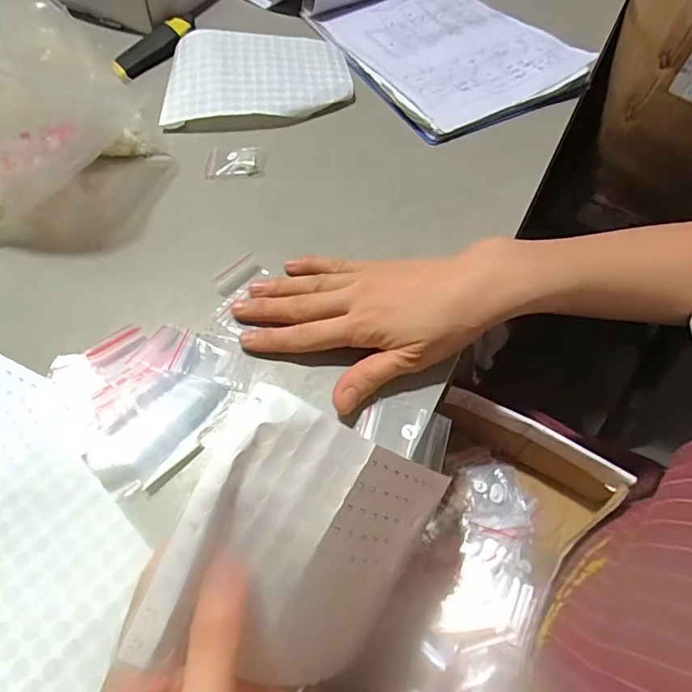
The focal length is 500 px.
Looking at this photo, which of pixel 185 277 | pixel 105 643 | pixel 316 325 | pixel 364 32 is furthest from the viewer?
pixel 364 32

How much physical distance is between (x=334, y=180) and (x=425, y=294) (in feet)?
0.626

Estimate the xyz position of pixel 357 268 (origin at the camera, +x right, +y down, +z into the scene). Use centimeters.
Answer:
(0.7, -6.0, 37.1)

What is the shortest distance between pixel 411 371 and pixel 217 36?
0.424m

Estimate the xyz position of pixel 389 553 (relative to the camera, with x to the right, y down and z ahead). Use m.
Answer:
(0.031, 0.155, 0.402)

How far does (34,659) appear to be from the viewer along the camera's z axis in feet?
0.880

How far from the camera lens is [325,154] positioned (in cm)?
47.2

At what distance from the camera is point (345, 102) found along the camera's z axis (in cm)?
50.7

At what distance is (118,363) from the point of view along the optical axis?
0.341 meters

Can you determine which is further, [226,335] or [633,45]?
[633,45]

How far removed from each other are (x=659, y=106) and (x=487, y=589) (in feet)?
1.823

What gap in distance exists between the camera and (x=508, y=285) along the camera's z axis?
1.068 ft

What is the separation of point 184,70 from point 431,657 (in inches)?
22.38

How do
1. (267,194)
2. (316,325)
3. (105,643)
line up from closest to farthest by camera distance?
(105,643) → (316,325) → (267,194)

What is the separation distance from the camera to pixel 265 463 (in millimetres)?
232

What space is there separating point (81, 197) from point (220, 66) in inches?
7.83

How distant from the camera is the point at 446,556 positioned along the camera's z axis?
0.408 metres

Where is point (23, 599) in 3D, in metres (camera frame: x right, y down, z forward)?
(-0.181, 0.139, 0.280)

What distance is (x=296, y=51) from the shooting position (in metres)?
0.509

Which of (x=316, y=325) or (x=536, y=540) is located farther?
(x=536, y=540)

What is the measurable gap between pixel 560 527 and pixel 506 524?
40 mm

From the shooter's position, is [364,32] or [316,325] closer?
[316,325]

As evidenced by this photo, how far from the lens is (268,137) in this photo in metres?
0.466
